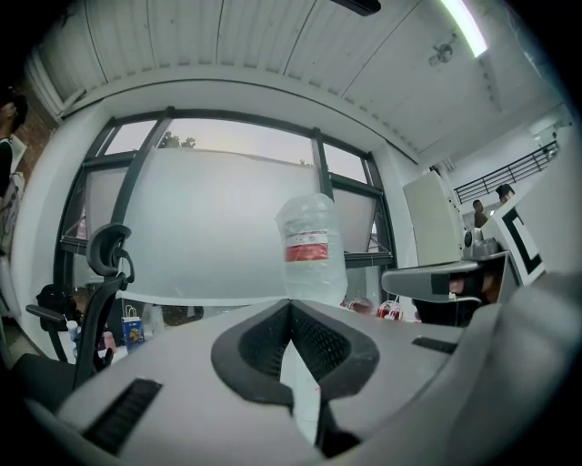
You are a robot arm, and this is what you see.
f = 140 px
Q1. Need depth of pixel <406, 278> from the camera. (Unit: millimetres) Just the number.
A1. 100

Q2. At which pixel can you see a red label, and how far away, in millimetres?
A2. <311, 248>, 480 millimeters

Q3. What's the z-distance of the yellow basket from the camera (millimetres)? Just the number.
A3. Not visible.

